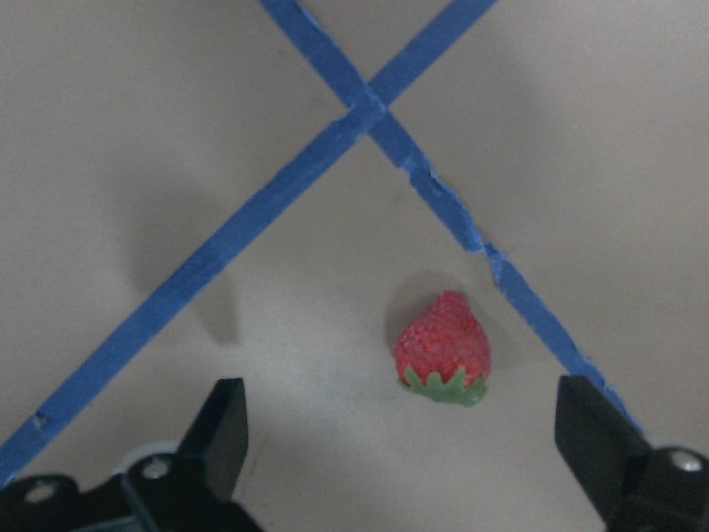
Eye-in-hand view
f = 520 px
(1) Ranking pixel (85, 21) and pixel (311, 284) by distance from the camera, which comes out farther?
Solution: Pixel (311, 284).
(2) Please determine how far apart pixel (363, 105) and pixel (311, 284) are.
Solution: Approx. 59 mm.
(3) Estimate the camera's range to pixel (287, 397).
Solution: Approx. 178 mm.
(4) How far off is pixel (363, 105) from whoever took this picture?
Solution: Approx. 160 mm.
